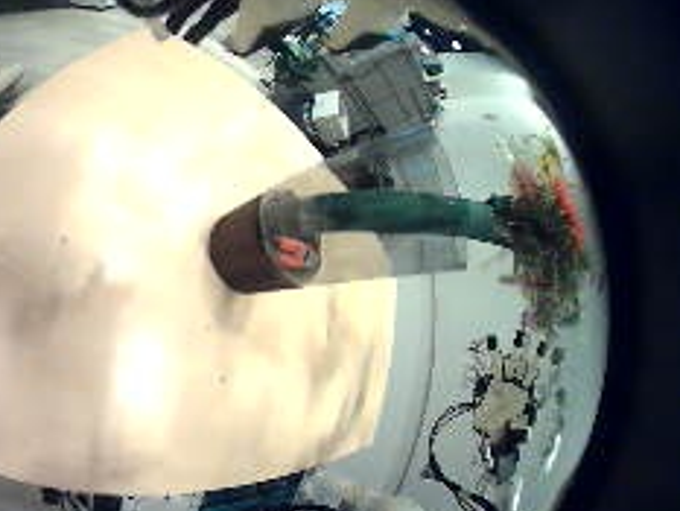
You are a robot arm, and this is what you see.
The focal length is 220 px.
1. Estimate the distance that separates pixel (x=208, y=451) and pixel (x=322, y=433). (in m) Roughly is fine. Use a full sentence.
Pixel (x=208, y=451) and pixel (x=322, y=433) sit about 0.31 m from each other.
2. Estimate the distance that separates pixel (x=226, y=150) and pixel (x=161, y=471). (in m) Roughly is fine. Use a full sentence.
Pixel (x=226, y=150) and pixel (x=161, y=471) sit about 0.45 m from each other.
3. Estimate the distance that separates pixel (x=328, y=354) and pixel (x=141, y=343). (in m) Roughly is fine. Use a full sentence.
Pixel (x=328, y=354) and pixel (x=141, y=343) sit about 0.38 m from each other.
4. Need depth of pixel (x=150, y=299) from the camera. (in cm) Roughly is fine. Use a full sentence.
The distance between the lens and pixel (x=150, y=299) is 15 cm.
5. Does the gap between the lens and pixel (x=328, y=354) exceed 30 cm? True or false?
true
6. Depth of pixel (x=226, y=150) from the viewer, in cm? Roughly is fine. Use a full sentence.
The estimated depth of pixel (x=226, y=150) from the camera is 30 cm.
